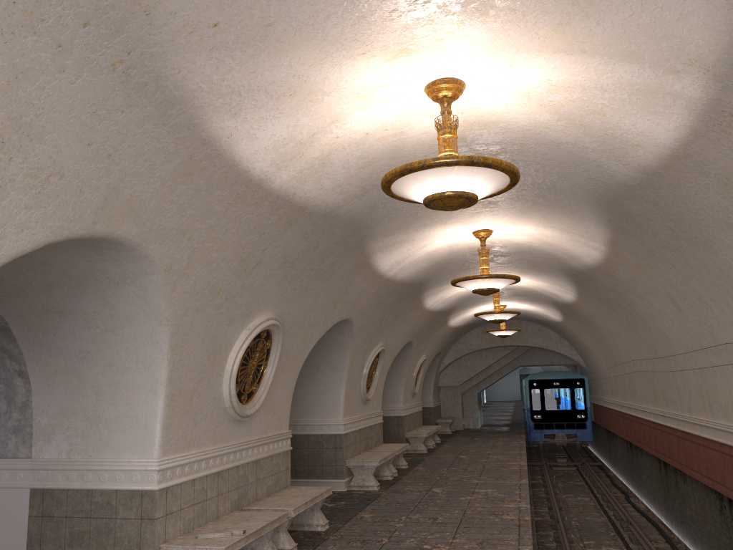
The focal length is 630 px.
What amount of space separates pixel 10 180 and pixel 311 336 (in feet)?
19.0

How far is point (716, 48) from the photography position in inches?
136

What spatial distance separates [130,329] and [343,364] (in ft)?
20.1

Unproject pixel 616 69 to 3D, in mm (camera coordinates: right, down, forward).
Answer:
(1621, -1333, 4112)

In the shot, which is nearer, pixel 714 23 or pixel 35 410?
pixel 714 23

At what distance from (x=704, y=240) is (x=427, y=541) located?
446 centimetres

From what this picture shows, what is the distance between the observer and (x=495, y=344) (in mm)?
23142

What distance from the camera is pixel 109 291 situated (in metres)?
5.20

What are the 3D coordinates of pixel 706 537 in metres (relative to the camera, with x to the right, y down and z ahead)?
(5.12, 3.96, 9.57)

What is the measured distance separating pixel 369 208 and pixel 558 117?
251 centimetres

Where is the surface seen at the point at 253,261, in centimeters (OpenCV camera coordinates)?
(-110, -14, 617)

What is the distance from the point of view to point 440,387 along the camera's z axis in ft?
81.7

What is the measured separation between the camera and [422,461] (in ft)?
49.2

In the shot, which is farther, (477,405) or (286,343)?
(477,405)

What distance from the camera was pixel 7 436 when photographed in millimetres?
5932

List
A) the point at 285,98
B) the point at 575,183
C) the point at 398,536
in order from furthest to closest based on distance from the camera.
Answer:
the point at 398,536 → the point at 575,183 → the point at 285,98

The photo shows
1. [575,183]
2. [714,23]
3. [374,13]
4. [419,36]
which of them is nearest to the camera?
[714,23]

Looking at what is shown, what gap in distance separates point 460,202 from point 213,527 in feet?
13.1

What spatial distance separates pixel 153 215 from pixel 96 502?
2811mm

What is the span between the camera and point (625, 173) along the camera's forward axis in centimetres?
574

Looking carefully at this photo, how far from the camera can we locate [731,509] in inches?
325

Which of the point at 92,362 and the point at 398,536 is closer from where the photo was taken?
the point at 92,362

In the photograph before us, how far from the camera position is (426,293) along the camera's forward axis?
1301 centimetres
